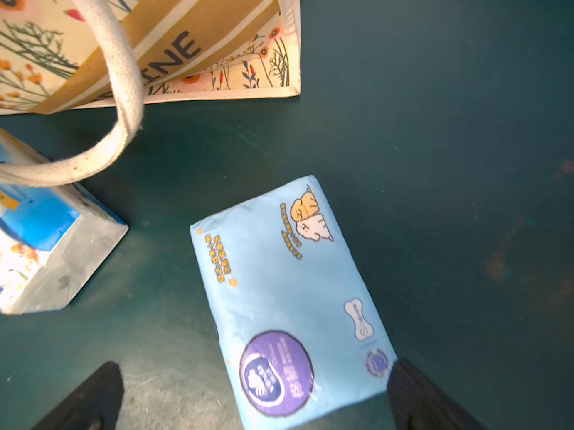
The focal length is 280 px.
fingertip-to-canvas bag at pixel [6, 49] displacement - Left by 5 inches, up by 4 inches, forward by 4 inches.
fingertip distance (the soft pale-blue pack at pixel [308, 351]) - 4 inches.
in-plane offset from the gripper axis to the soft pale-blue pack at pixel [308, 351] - Right by 1 inch, down by 2 inches.
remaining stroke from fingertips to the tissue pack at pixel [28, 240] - 4 inches.
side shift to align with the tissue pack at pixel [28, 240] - Left by 6 inches.
